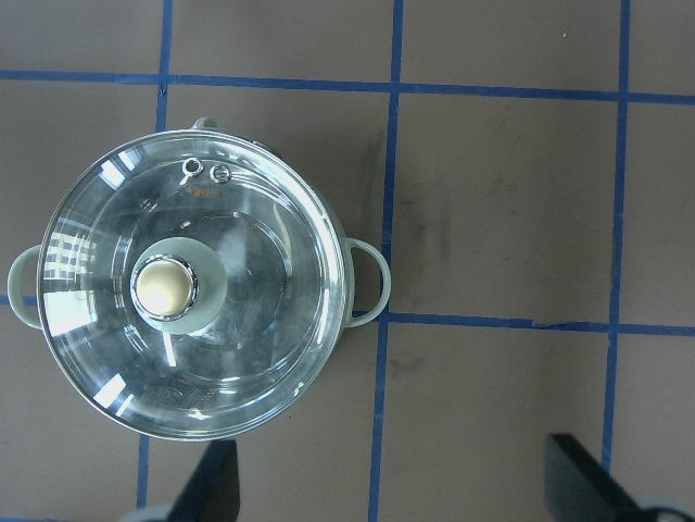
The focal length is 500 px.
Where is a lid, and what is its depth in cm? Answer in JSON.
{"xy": [191, 274], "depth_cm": 33.4}
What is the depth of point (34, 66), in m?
0.528
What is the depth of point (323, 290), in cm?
40.5
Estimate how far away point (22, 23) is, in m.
0.528
